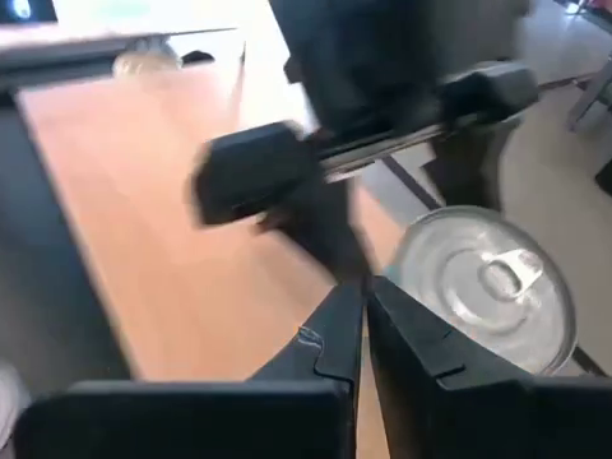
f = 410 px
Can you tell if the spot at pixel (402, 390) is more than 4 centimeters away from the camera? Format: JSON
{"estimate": true}
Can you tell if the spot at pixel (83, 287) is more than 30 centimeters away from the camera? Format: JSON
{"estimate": true}
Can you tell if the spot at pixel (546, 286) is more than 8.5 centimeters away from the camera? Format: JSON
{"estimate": true}
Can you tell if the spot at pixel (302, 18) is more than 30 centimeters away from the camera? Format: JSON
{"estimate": false}
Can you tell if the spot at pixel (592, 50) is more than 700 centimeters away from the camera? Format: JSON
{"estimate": false}
